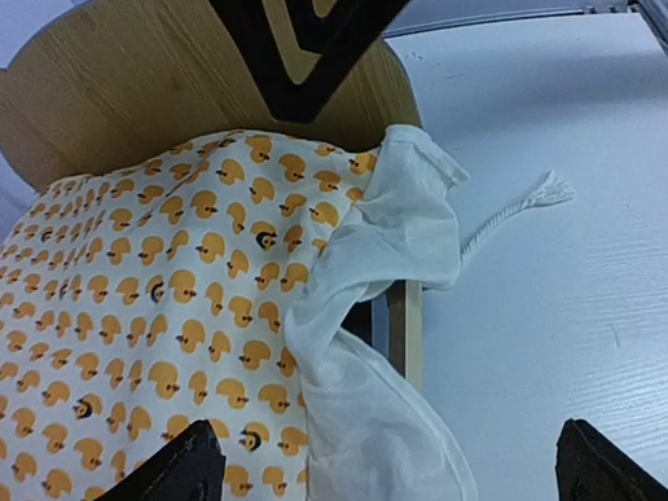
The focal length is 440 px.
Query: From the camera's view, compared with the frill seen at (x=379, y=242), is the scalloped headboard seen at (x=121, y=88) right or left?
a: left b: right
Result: a
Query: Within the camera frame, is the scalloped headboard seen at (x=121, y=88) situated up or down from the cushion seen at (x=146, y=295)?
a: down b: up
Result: b
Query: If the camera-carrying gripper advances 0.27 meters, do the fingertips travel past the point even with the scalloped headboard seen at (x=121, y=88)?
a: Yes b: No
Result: a
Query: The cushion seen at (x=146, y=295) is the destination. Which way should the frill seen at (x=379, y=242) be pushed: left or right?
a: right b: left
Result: b
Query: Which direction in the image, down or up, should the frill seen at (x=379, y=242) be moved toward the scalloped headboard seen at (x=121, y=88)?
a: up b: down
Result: a
